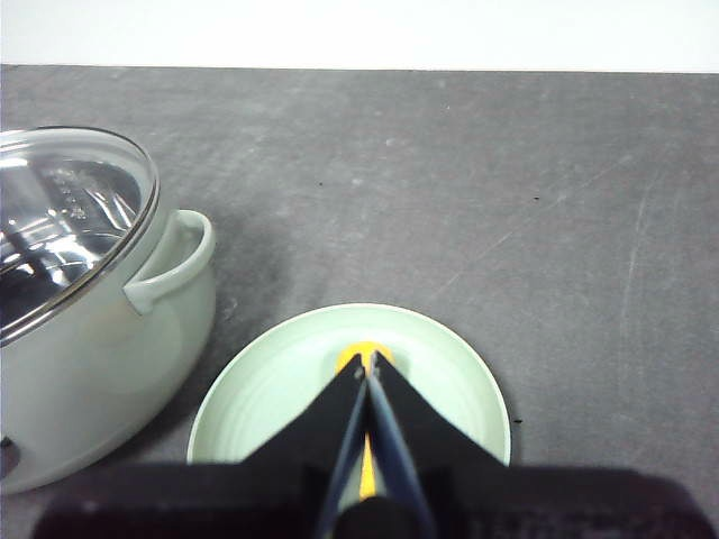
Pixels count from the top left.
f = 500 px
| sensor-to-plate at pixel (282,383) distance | 37 centimetres |
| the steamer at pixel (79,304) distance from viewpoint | 27 centimetres |
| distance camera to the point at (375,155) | 59 centimetres |
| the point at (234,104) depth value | 73 centimetres |
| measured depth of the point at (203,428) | 33 centimetres |
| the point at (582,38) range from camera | 65 centimetres |
